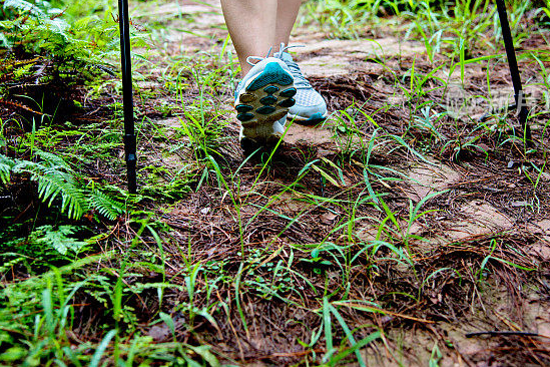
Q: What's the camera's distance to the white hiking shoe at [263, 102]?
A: 4.2 feet
